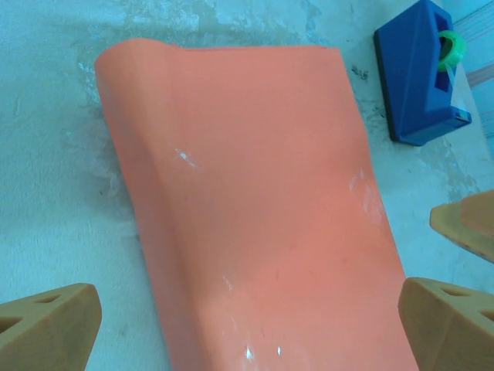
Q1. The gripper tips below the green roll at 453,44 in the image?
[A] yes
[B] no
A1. [A] yes

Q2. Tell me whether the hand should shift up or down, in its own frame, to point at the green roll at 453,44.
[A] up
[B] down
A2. [A] up

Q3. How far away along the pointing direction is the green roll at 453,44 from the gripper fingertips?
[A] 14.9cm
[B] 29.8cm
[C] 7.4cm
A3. [B] 29.8cm

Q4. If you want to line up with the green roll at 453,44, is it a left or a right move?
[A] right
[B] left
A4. [A] right

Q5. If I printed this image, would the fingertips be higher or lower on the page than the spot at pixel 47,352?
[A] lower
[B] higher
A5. [B] higher

